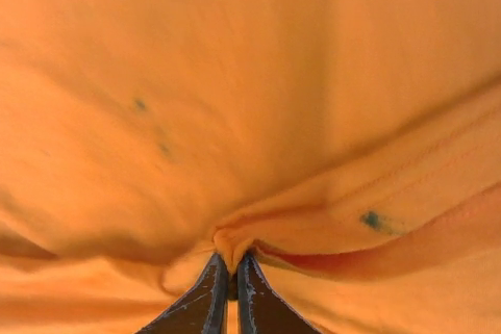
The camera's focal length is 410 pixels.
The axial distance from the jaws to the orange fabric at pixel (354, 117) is 0.03 m.
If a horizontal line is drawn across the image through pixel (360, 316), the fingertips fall above it.
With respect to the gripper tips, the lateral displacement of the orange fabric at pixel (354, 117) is 0.04 m to the right.
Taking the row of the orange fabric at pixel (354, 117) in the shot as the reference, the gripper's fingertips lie below it.
